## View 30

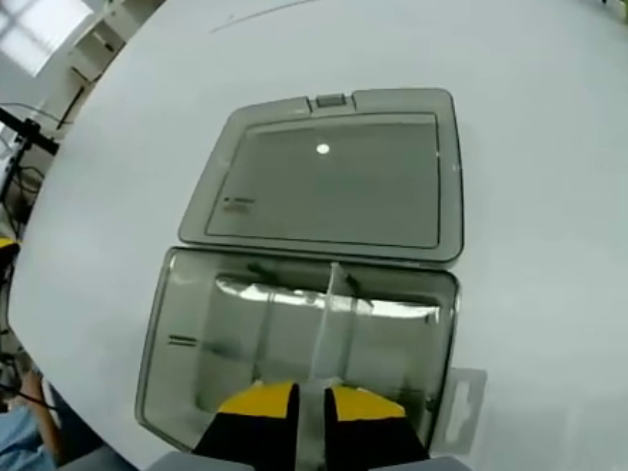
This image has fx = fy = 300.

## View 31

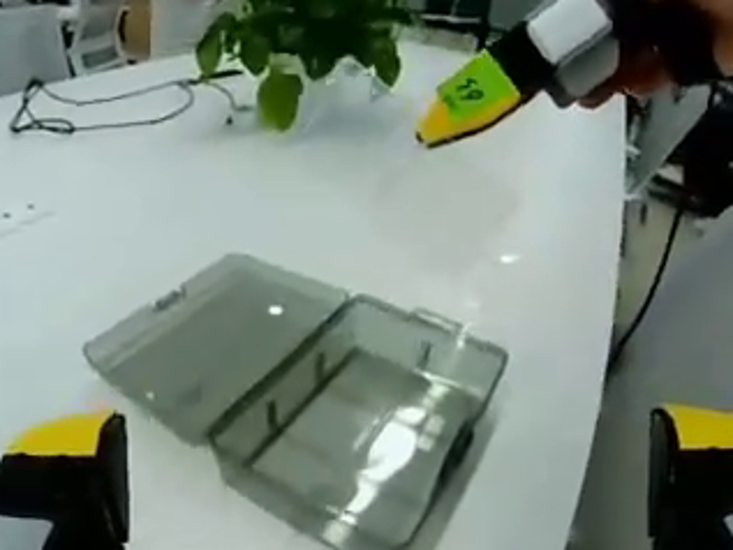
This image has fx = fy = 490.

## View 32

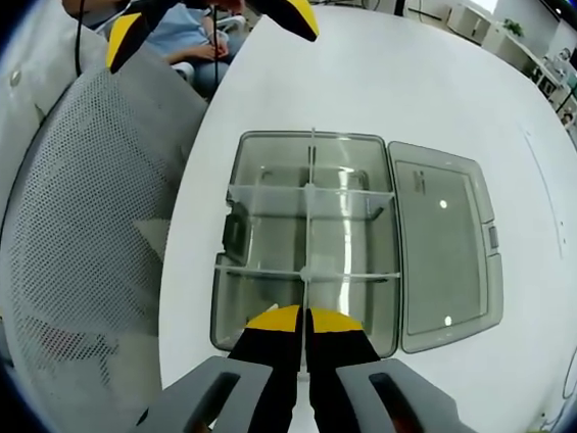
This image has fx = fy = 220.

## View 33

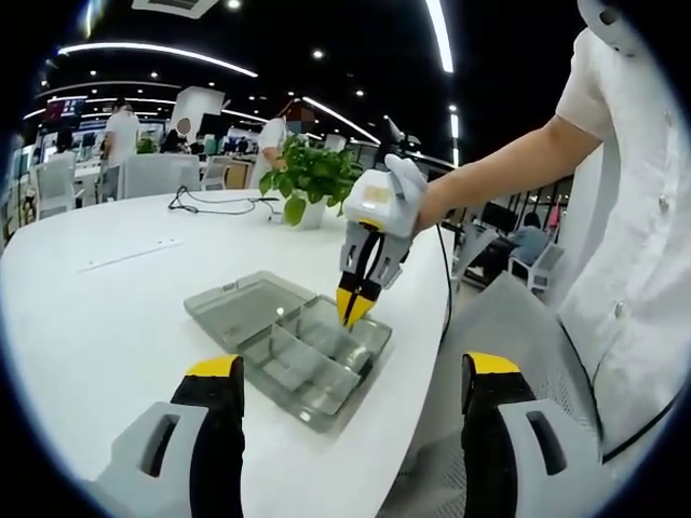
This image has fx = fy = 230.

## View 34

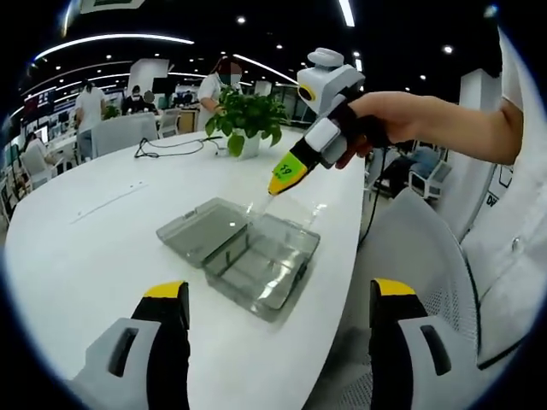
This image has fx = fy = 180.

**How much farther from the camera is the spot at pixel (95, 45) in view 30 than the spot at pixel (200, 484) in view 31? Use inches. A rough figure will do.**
102

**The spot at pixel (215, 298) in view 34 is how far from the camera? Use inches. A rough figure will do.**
8

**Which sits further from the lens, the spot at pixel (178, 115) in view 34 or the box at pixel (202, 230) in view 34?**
spot at pixel (178, 115) in view 34

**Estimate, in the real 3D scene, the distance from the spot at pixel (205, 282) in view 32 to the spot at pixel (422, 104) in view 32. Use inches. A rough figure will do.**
13

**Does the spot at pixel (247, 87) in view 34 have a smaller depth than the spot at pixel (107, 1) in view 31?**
No.

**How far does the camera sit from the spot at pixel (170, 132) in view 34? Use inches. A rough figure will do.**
92

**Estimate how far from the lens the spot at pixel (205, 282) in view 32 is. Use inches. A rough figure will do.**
7

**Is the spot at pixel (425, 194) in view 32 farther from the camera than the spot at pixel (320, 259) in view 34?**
No.

